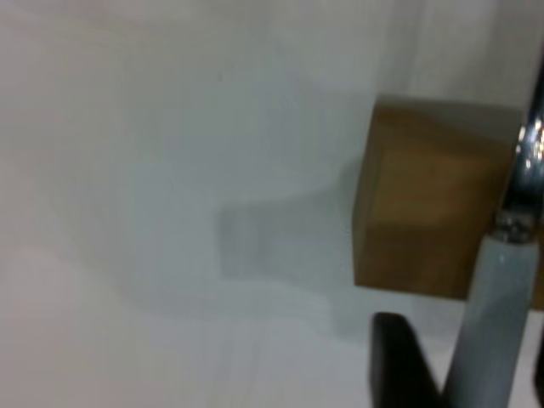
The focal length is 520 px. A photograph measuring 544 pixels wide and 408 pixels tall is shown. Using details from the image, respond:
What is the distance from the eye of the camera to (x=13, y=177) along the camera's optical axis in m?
0.178

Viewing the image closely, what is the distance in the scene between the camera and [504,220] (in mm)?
110

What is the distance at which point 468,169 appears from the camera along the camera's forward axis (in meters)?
0.117

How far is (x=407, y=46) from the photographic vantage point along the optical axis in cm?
14.3

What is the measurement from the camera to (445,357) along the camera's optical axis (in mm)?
191

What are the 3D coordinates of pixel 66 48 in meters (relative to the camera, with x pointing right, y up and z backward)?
(-0.059, 0.048, -0.155)

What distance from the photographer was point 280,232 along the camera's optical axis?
17.5cm

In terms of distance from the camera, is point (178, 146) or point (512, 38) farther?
point (178, 146)

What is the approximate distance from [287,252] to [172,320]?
0.182ft

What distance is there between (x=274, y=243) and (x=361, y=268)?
0.167 feet

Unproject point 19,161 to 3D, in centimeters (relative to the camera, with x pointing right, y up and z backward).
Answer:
(-8.3, 1.6, -17.4)

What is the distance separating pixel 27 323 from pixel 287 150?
0.426 ft

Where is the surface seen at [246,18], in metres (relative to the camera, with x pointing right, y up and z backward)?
(-0.006, 0.053, -0.145)

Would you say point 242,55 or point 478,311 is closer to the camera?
point 478,311

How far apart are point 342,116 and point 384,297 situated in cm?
6.8

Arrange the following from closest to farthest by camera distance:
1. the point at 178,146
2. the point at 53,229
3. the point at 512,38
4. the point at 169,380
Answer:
1. the point at 512,38
2. the point at 178,146
3. the point at 53,229
4. the point at 169,380

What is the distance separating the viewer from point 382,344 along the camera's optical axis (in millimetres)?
106

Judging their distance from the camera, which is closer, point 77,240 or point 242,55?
point 242,55

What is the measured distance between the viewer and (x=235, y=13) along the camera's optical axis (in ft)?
0.474

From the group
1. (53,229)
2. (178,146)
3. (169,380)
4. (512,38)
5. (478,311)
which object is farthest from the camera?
(169,380)

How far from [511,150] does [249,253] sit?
92 mm

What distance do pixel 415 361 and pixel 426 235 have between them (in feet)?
0.115

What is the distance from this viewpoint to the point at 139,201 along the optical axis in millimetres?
176
